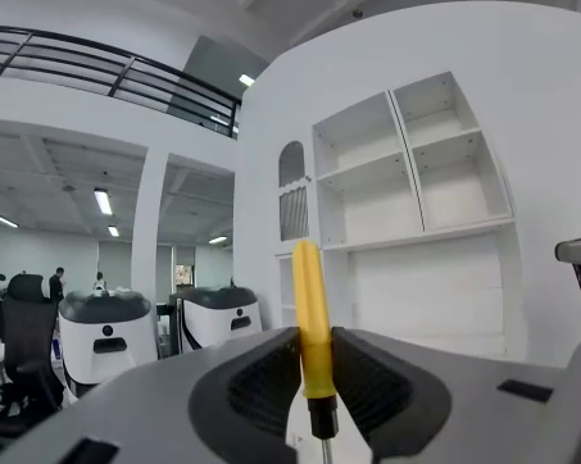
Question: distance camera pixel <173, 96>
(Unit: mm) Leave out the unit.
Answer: 1905

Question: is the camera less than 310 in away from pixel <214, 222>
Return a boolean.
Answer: True

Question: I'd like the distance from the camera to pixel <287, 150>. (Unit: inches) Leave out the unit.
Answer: 39.6

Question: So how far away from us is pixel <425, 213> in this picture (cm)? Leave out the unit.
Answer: 54.5

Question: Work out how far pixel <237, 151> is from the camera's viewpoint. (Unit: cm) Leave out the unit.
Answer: 219.0

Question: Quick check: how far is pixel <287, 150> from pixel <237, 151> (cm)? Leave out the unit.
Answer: 142.6

